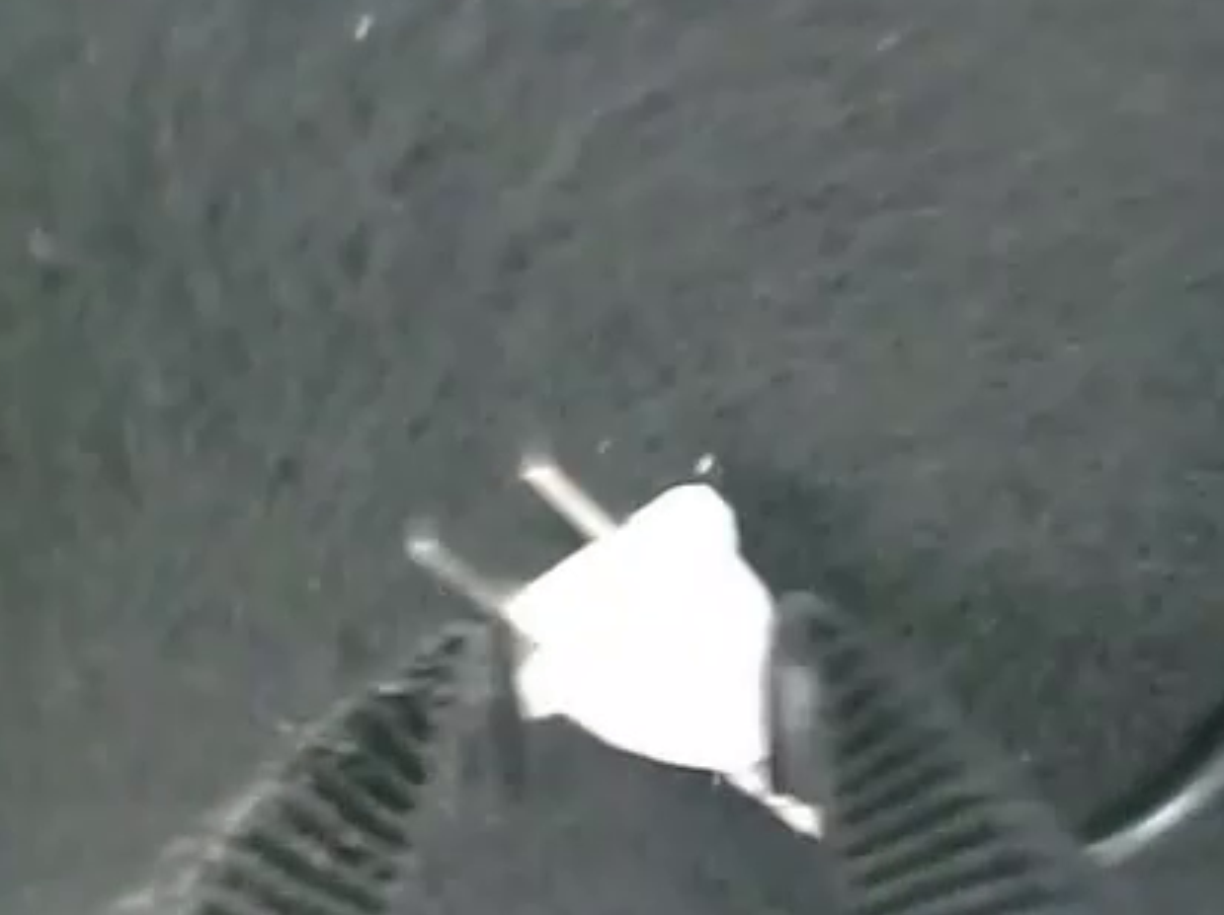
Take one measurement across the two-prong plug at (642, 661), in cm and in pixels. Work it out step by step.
Actual size ≈ 2.4 cm
Edge pixels: (564, 717), (760, 579)
Size in pixels = sqrt((760 - 564)^2 + (717 - 579)^2) = 240 px
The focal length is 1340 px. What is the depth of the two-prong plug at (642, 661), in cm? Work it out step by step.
Depth = focal length * actual size / size in pixels = 1340 * 2.4 / 240 = 13.4 cm
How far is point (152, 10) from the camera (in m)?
0.119
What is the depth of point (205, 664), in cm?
14.4
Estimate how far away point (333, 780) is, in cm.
10.3
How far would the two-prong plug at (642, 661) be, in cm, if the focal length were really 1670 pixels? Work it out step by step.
Depth = focal length * actual size / size in pixels = 1670 * 2.4 / 240 = 16.7 cm
